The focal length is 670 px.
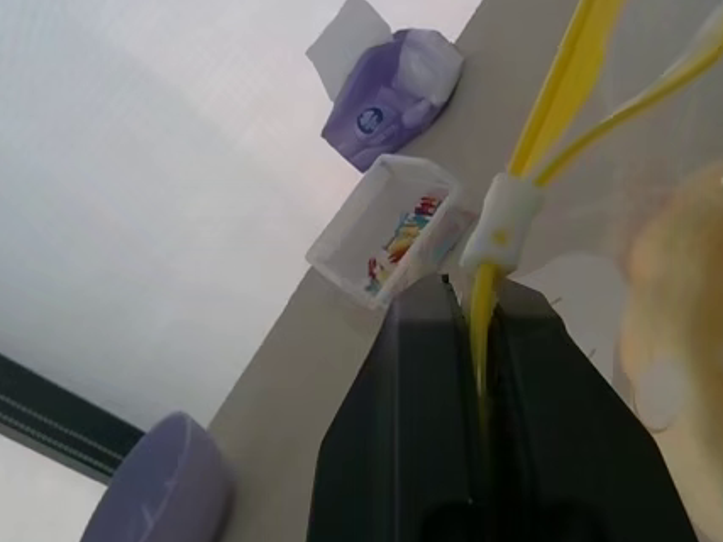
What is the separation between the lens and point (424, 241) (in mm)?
446

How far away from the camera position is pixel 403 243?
1.633 feet

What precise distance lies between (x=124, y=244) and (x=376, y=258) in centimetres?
40.8

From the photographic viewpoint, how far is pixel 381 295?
457 mm

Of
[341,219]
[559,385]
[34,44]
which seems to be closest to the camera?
[559,385]

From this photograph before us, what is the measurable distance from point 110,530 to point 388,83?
44.3 cm

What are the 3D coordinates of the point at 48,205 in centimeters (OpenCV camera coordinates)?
(-35.7, -7.5, 77.8)

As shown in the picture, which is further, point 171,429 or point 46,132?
point 46,132

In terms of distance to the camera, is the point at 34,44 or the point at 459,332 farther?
the point at 34,44

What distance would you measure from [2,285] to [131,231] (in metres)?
0.154

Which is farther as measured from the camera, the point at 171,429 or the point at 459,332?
the point at 171,429

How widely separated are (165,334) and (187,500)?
0.384 m

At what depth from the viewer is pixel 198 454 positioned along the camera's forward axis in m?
0.503

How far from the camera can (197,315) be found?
844mm

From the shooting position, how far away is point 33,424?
787 millimetres

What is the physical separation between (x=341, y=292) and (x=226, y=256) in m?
0.321

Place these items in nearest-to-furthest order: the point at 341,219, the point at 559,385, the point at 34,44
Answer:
the point at 559,385 → the point at 341,219 → the point at 34,44

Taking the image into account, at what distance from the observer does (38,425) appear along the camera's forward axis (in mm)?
788

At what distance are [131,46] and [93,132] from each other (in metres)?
0.107

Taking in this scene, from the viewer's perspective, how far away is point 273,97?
81.0 centimetres

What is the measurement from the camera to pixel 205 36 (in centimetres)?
77.2

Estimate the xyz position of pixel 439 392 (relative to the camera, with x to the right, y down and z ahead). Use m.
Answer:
(0.008, 0.012, 0.067)

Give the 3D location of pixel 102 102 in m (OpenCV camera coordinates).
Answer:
(-0.293, -0.191, 0.765)
